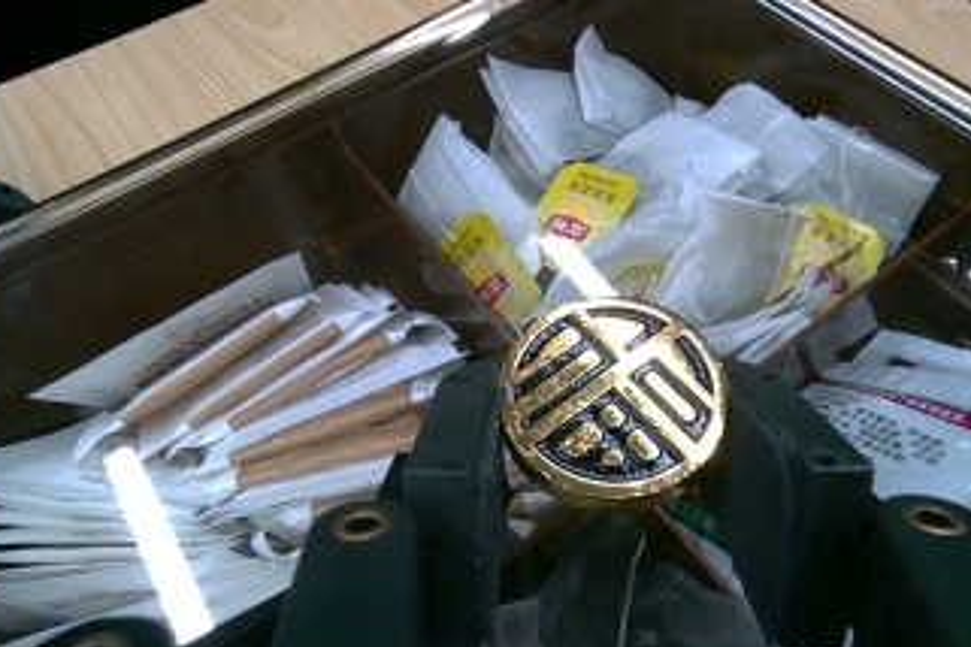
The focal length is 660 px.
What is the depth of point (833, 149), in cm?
18.3
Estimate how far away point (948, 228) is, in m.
0.16
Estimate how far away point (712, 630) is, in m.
0.11
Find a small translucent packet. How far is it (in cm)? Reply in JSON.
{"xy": [624, 98], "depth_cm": 20.3}
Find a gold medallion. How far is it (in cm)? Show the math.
Location: (615, 403)
Edge pixels: (503, 403), (724, 403)
Span in the image = 724 − 503 = 221 px
Actual span ≈ 2.9 cm
Distance from the camera = focal length × actual span / span in the image = 660 × 2.9 / 221 = 8.7 cm
